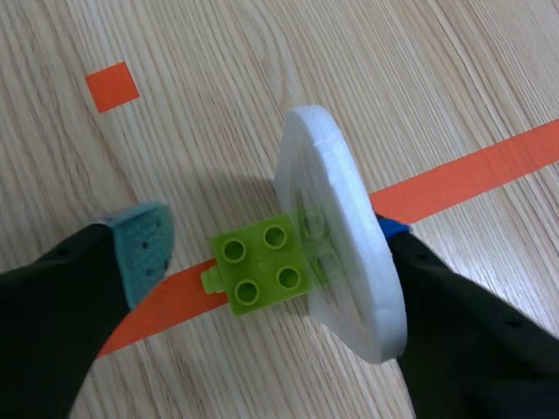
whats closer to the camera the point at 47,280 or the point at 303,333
The point at 47,280.
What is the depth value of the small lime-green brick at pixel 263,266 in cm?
14 cm.
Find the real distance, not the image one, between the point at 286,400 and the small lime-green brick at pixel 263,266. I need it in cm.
6 cm.
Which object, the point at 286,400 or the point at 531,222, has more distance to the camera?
The point at 531,222.
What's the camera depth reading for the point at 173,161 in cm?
16 cm.
